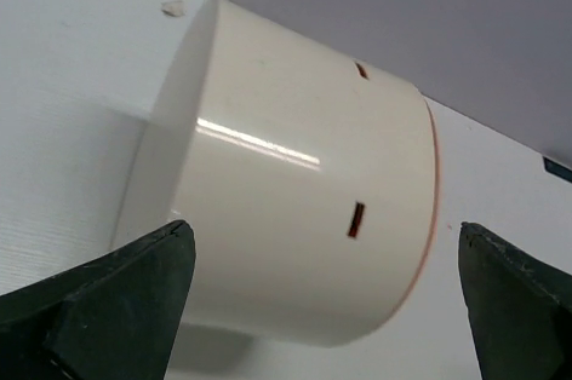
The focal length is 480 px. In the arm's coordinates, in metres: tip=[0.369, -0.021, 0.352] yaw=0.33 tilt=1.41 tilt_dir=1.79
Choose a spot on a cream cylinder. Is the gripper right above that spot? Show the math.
Cream cylinder: at (292, 150)
Spot straight below the gripper: (100, 354)
Offset right in the image ≈ 0.034 m
Offset up in the image ≈ 0.087 m
Image right, in the arm's axes = (cos(yaw), sin(yaw)) = (cos(0.33), sin(0.33)) = (0.946, 0.324)
Image up, in the arm's axes = (-sin(yaw), cos(yaw)) = (-0.324, 0.946)
Move = offset right × image right + offset up × image up = 0.034 × (0.946, 0.324) + 0.087 × (-0.324, 0.946) = (0.004, 0.093) m
New position = tip + move = (0.369, -0.021) + (0.004, 0.093) = (0.373, 0.072) m
Length of the move = √(0.004² + 0.093²) = 0.093 m
Lined up (within 0.02 m)? 0.093 ≥ 0.02, so no
